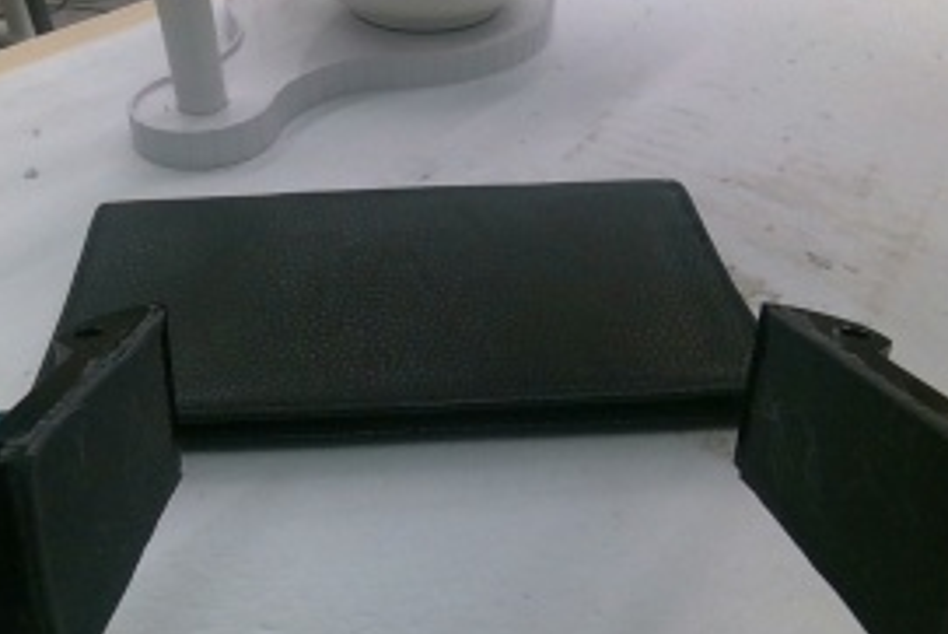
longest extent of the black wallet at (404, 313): 18.7 cm
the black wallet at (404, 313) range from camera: 20.7 cm
